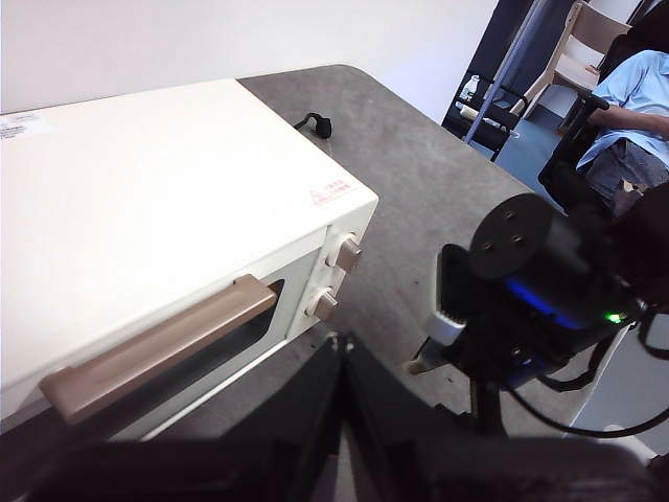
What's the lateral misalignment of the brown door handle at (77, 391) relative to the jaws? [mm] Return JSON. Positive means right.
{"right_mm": -132}
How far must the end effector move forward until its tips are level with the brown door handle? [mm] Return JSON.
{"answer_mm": 91}
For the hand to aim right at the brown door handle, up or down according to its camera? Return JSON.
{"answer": "down"}
